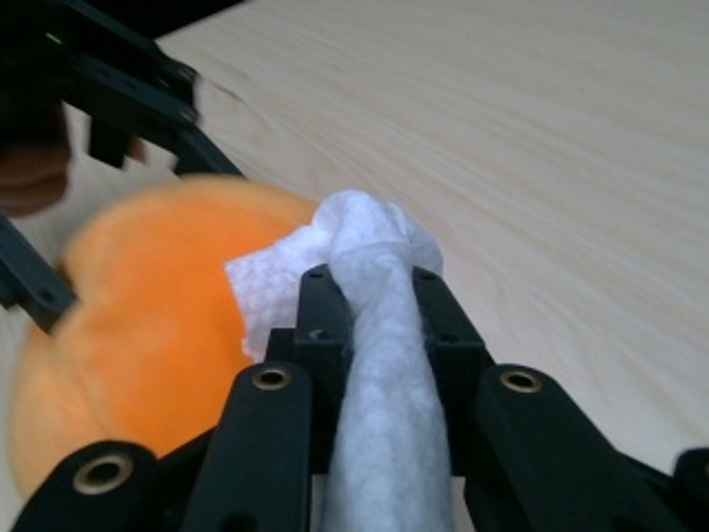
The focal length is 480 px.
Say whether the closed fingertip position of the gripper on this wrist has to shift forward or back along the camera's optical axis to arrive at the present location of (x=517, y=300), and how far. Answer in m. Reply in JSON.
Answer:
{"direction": "forward", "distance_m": 0.105}

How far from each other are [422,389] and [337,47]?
1.353 ft

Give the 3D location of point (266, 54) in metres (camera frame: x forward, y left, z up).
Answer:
(0.437, 0.081, 0.195)

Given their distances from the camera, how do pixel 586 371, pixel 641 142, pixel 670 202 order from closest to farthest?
1. pixel 586 371
2. pixel 670 202
3. pixel 641 142

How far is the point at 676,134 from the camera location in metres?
0.284

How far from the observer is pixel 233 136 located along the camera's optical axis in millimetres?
345

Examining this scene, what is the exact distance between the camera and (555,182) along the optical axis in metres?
0.269

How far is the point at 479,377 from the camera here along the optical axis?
0.072 m

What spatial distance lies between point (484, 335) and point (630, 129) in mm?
175

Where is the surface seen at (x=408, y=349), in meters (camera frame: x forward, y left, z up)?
(0.078, -0.009, -0.013)

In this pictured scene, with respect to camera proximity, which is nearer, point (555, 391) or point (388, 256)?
point (555, 391)

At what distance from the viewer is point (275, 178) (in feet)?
0.993

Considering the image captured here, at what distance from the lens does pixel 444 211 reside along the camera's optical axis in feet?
0.861

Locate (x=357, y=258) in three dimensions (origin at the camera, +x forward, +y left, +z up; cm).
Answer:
(10.2, 0.0, 0.2)

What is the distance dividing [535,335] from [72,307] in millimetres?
172

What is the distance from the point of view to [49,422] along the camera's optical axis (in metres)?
0.108

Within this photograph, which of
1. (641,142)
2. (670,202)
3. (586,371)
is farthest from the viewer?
(641,142)

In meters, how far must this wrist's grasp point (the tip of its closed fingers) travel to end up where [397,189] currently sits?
0.177

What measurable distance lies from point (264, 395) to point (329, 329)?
0.71 inches

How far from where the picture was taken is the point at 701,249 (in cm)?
22.6

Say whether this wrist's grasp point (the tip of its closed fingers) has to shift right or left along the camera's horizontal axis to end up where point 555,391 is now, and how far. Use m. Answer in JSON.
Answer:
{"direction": "right", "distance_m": 0.027}

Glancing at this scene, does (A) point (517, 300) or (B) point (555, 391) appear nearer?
(B) point (555, 391)

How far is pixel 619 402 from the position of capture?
0.182 meters

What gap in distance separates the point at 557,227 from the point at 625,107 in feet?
0.398

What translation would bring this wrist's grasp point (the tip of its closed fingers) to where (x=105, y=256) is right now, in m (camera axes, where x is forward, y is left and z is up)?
(0.022, 0.073, 0.009)

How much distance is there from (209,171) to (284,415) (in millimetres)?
139

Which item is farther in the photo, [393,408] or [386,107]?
[386,107]
